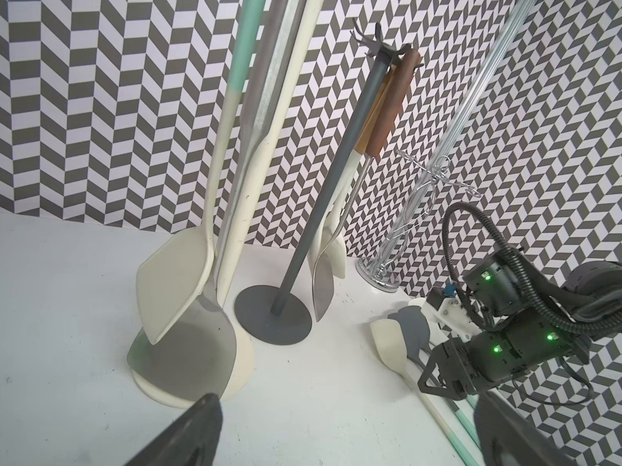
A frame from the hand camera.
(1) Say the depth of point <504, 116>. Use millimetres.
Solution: Roughly 687mm
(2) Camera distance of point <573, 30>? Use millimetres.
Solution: Roughly 594mm
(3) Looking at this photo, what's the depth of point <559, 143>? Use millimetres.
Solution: Roughly 581mm
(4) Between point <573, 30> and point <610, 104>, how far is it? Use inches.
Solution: Roughly 8.1in
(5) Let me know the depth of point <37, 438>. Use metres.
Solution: Roughly 0.234m
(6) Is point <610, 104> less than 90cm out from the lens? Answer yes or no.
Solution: Yes
